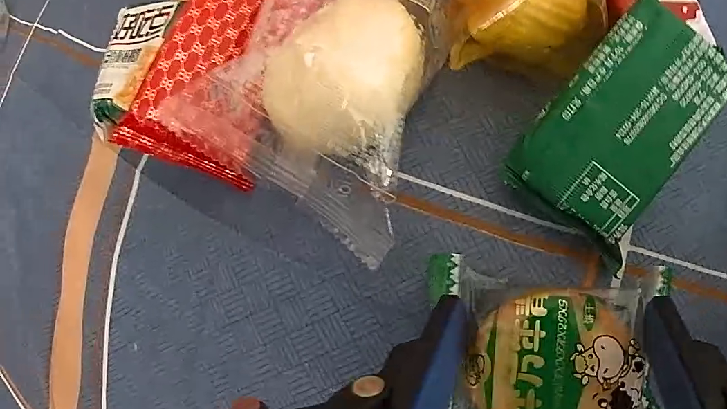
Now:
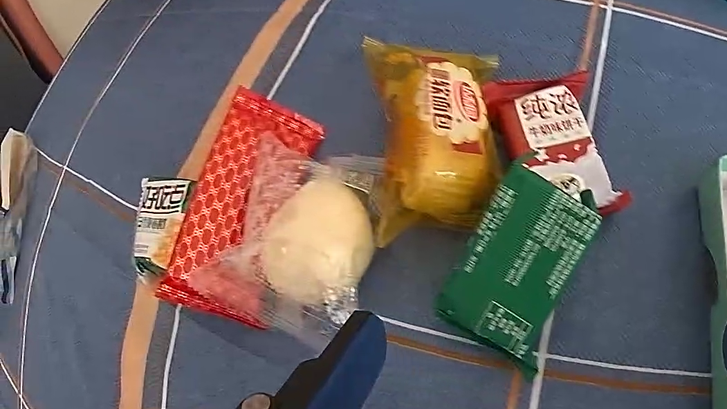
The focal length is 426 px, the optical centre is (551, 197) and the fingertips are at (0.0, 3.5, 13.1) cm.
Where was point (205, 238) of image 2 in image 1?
[188, 64]
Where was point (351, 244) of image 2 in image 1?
[402, 67]
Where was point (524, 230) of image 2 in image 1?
[651, 75]
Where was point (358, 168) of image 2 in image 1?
out of view
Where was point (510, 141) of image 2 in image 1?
out of view
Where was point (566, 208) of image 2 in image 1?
[705, 56]
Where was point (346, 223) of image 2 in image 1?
[399, 40]
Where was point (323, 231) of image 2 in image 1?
[366, 44]
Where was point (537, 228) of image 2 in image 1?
[667, 75]
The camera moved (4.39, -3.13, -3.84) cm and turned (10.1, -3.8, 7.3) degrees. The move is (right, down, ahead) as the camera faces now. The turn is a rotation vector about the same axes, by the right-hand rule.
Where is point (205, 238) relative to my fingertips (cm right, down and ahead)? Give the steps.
Same point in image 1: (188, 64)
Lens distortion: too large to triangulate
Depth by eye ≈ 15.6 cm
Right of the camera ≈ -16.9 cm
Down from the camera ≈ 2.0 cm
From the fingertips = (right, down, depth) - fingertips = (-16.9, 2.0, 15.6) - (0.0, 3.5, 13.1) = (-16.9, -1.5, 2.5) cm
If I closed now, would that point be between the fingertips? no
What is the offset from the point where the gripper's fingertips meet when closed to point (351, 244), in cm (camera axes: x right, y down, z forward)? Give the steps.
Same point in image 1: (402, 67)
Lens distortion: too large to triangulate
Depth by eye ≈ 16.0 cm
Right of the camera ≈ -8.2 cm
Down from the camera ≈ 1.9 cm
From the fingertips = (right, down, depth) - fingertips = (-8.2, 1.9, 16.0) - (0.0, 3.5, 13.1) = (-8.2, -1.6, 2.9) cm
If I closed now, would that point be between the fingertips? no
